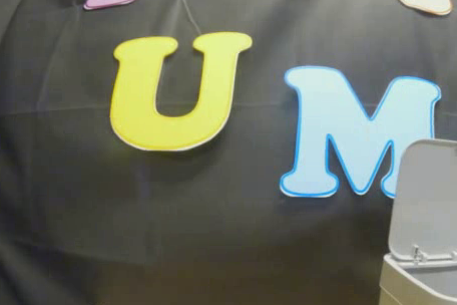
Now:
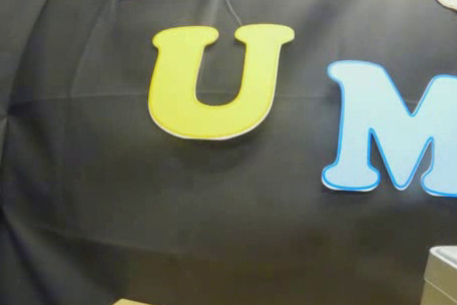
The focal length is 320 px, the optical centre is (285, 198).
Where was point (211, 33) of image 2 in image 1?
[171, 43]
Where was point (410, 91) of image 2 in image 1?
[369, 95]
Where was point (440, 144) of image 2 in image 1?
[400, 148]
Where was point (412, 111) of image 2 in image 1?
[371, 115]
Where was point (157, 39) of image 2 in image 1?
[118, 51]
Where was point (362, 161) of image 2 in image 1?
[320, 167]
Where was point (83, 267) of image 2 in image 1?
[58, 278]
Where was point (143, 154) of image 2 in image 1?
[107, 166]
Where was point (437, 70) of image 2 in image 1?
[397, 72]
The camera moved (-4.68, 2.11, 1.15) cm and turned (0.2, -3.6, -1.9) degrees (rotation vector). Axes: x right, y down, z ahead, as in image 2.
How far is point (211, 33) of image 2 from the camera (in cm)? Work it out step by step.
In image 1: (171, 43)
Lens distortion: too large to triangulate
Estimated depth ≈ 71.4 cm
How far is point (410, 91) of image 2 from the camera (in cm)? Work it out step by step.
In image 1: (369, 95)
Lens distortion: too large to triangulate
Estimated depth ≈ 73.0 cm
